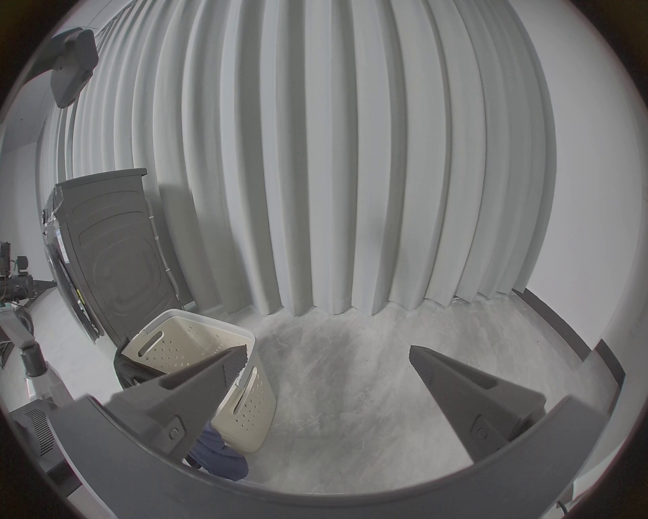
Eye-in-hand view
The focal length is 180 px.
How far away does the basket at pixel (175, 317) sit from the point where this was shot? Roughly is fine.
Around 44 centimetres.
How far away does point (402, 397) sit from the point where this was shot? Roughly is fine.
Around 50 centimetres.
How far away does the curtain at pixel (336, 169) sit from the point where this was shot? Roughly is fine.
Around 62 centimetres.
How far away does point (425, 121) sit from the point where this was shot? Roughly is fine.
Around 54 centimetres.
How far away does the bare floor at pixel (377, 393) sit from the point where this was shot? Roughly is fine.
Around 53 centimetres.
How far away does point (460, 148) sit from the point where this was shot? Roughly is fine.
Around 58 centimetres.
